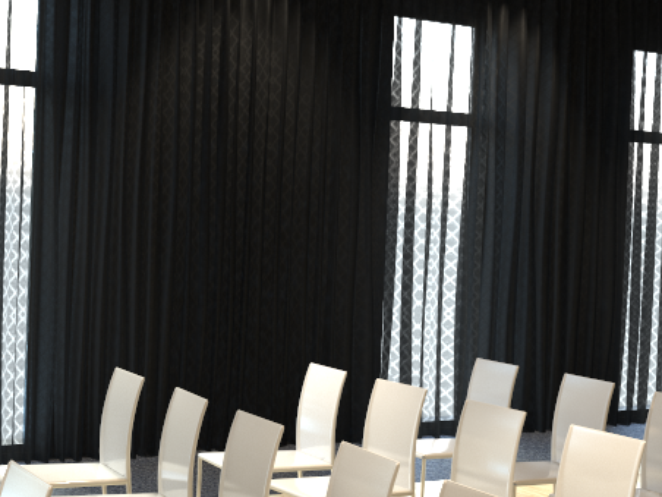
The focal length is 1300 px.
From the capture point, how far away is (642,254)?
33.5 ft

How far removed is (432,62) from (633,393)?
3117mm

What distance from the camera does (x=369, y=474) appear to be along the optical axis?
3754 mm

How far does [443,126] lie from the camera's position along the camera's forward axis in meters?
9.22

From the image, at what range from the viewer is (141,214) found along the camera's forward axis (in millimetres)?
8110

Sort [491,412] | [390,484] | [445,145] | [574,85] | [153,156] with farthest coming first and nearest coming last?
1. [574,85]
2. [445,145]
3. [153,156]
4. [491,412]
5. [390,484]

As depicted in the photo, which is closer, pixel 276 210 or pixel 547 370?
pixel 276 210

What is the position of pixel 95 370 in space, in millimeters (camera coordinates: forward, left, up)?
(8052, 1427, -742)

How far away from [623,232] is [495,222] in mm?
1213

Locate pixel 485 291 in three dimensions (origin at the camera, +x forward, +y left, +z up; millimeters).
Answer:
(9482, -1136, -312)

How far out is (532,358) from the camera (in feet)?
31.4

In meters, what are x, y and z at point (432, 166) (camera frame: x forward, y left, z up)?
(9.16, -0.72, 0.58)

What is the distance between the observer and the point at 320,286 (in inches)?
344

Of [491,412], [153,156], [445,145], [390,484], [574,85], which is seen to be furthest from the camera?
[574,85]

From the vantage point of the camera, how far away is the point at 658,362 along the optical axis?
10233 millimetres

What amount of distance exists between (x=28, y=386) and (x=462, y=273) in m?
3.14

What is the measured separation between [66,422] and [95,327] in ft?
2.05

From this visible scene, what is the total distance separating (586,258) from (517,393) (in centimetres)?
120

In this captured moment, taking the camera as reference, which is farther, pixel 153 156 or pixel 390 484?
pixel 153 156

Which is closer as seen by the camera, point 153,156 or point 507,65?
point 153,156

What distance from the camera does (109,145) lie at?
26.3 feet

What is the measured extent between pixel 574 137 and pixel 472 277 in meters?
1.44

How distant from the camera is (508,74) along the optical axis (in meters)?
9.53
